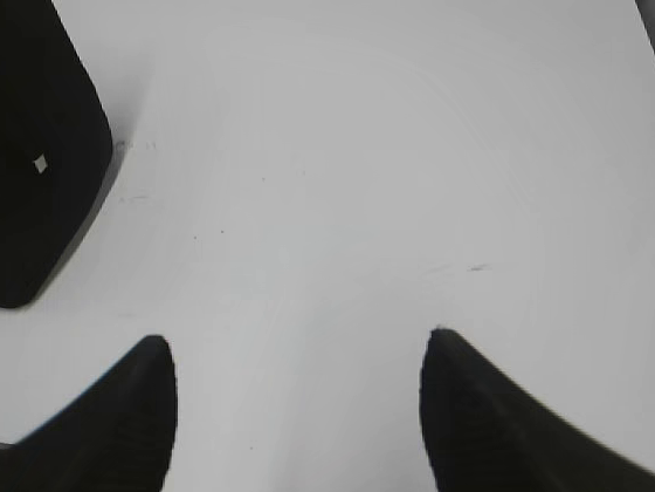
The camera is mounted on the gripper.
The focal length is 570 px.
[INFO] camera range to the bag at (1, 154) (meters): 0.345
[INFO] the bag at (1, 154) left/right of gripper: left
